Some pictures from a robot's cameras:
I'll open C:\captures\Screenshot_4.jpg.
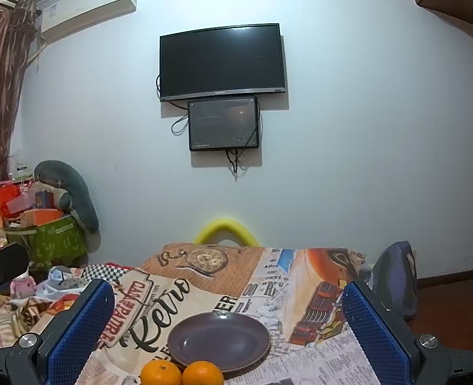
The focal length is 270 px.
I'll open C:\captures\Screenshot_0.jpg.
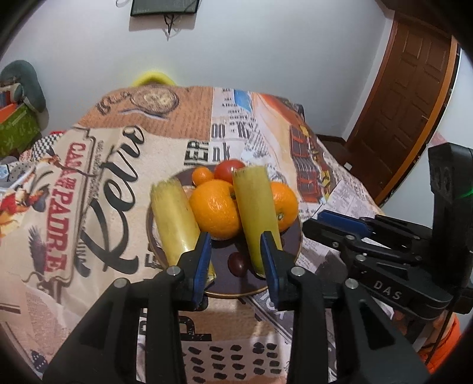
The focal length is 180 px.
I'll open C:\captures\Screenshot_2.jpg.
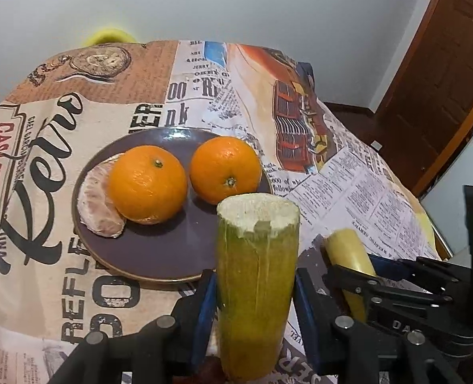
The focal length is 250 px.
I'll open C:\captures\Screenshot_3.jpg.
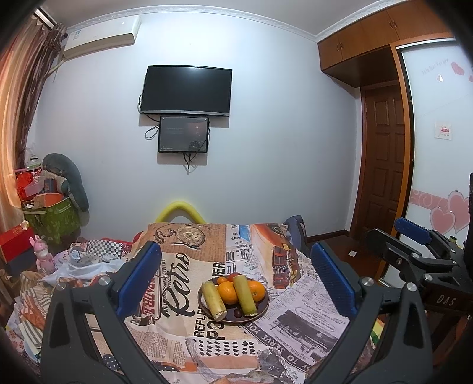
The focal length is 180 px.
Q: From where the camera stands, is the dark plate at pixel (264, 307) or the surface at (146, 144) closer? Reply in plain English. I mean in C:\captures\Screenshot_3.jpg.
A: Depth-wise, of the dark plate at pixel (264, 307) and the surface at (146, 144), the nearer is the dark plate at pixel (264, 307).
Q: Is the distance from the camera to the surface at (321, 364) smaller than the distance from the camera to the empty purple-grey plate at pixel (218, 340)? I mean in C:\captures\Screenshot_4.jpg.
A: Yes.
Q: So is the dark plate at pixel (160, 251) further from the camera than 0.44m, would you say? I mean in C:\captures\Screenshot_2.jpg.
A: No.
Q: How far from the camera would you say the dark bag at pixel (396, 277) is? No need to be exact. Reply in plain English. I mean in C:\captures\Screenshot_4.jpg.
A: The depth of the dark bag at pixel (396, 277) is 1.3m.
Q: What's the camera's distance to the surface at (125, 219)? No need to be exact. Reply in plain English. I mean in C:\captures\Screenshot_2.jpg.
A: The distance between the camera and the surface at (125, 219) comes out to 0.2m.
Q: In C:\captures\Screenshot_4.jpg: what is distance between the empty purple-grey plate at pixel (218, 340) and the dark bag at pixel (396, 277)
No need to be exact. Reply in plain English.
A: The estimated distance from the dark bag at pixel (396, 277) to the empty purple-grey plate at pixel (218, 340) is 1.2m.
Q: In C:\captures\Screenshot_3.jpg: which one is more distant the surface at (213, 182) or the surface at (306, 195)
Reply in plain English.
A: In terms of distance to the camera, between the surface at (213, 182) and the surface at (306, 195) the larger belongs to the surface at (306, 195).
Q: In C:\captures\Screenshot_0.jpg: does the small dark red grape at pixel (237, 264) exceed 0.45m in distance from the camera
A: No.
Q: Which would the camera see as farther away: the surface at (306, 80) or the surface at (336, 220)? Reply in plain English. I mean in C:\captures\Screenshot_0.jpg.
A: Of the surface at (306, 80) and the surface at (336, 220), the camera is farther from the surface at (306, 80).
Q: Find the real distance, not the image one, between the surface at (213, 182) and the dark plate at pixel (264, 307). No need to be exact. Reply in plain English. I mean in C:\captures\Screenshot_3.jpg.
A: From the surface at (213, 182) to the dark plate at pixel (264, 307) it is 1.2m.
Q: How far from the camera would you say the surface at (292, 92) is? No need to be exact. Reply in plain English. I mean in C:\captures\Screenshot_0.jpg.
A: The depth of the surface at (292, 92) is 1.3m.
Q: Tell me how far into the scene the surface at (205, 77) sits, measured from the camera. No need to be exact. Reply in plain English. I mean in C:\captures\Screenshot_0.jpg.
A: The surface at (205, 77) lies at roughly 1.0m from the camera.
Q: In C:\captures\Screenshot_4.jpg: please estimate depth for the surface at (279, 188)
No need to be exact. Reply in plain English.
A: The depth at the surface at (279, 188) is 1.6m.
